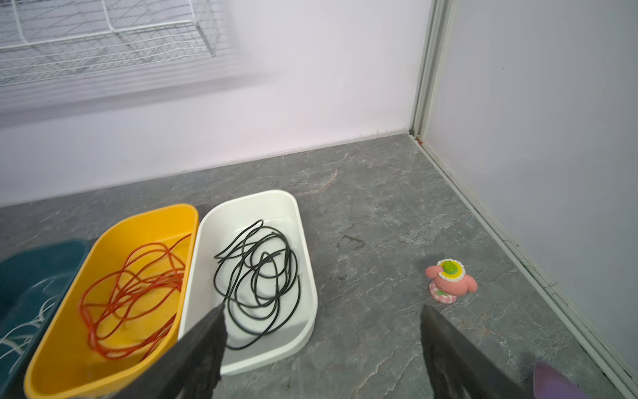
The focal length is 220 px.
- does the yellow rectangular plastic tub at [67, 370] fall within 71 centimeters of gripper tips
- yes
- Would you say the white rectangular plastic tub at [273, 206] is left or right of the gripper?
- left
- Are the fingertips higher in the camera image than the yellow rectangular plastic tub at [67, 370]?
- yes
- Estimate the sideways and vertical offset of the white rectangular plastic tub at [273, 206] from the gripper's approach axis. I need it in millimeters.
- left by 88 millimeters and down by 125 millimeters
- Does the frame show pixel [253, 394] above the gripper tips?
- no
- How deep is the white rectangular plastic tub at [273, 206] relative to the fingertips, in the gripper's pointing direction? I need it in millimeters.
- 302 millimeters
